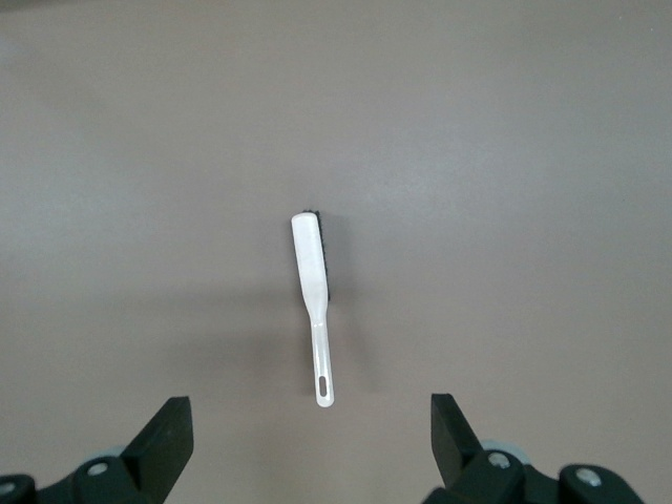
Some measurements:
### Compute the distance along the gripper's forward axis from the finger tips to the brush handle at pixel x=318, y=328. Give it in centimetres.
42.8 cm.

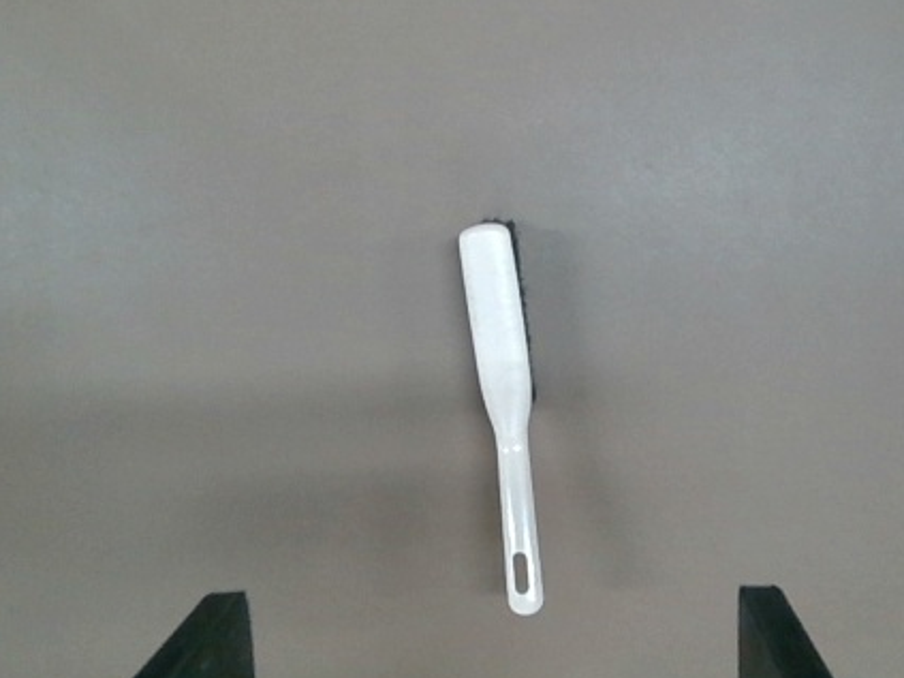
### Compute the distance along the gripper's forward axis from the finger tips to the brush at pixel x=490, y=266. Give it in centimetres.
44.3 cm.

